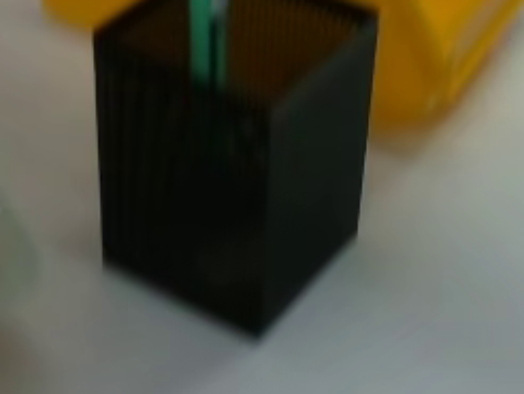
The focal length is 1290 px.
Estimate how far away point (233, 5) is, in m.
0.483
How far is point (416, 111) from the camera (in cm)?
54.0
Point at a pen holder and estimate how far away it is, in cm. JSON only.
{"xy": [228, 186], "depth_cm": 42.6}
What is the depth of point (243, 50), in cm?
48.9
